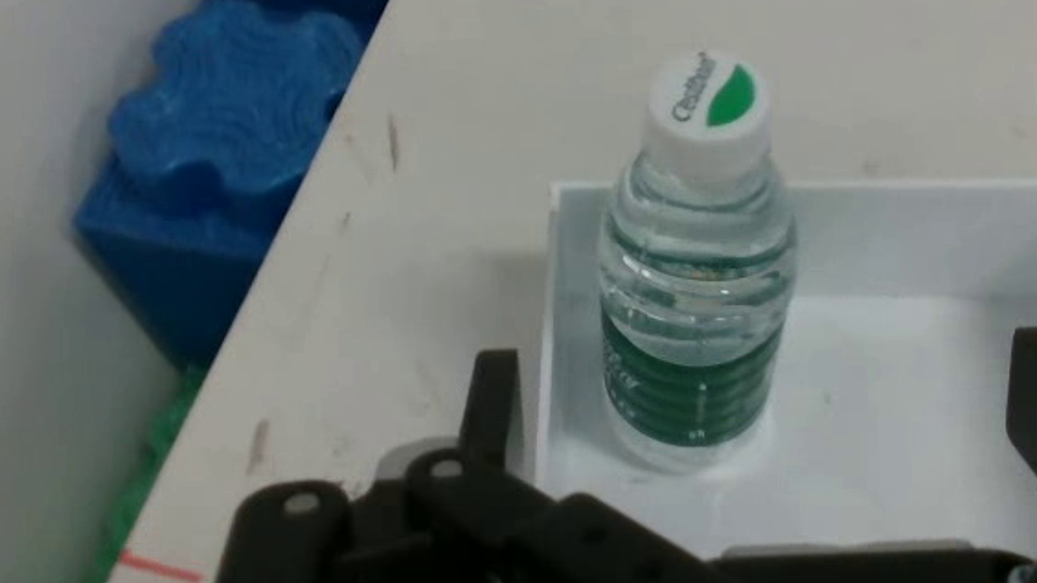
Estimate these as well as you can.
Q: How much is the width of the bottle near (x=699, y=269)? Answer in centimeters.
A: It's about 5.6 cm across.
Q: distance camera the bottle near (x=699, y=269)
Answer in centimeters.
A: I'd say 30.2 cm.
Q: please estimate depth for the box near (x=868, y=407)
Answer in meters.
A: That's 0.426 m.
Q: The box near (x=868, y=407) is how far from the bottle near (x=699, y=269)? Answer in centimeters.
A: Approximately 15.7 cm.
